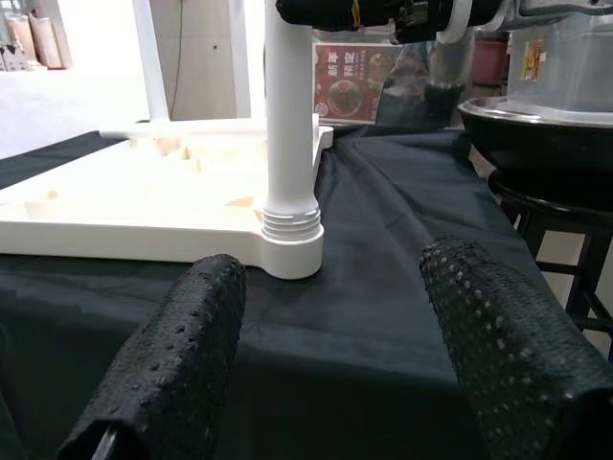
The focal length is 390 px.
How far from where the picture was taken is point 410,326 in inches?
10.58

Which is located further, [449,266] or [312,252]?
[312,252]

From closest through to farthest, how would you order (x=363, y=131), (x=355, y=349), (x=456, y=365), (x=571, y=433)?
(x=571, y=433) → (x=456, y=365) → (x=355, y=349) → (x=363, y=131)

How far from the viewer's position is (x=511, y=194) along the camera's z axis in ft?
1.566

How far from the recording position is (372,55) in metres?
0.890

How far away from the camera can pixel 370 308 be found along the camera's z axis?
287 mm

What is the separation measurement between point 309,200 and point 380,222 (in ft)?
0.454

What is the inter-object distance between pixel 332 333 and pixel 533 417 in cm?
21.0

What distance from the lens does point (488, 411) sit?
0.232ft

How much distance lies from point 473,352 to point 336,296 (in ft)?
0.741

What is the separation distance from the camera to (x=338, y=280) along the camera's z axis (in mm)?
319

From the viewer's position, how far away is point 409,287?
1.019ft

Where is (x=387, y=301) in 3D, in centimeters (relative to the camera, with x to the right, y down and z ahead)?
(6.0, 5.4, 29.4)

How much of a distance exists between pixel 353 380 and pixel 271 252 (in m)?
0.118

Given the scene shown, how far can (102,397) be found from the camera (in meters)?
0.057

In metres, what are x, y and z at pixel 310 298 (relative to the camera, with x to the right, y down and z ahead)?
(0.002, 0.053, 0.298)

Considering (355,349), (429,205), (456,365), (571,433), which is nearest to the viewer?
(571,433)

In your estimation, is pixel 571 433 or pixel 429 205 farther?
pixel 429 205

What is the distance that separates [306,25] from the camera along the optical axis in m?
0.259

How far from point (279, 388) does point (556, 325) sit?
0.234 metres

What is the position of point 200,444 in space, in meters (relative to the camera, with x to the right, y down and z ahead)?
(-0.018, 0.037, 0.066)

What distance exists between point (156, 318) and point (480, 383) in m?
0.061

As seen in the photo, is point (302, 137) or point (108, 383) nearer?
point (108, 383)
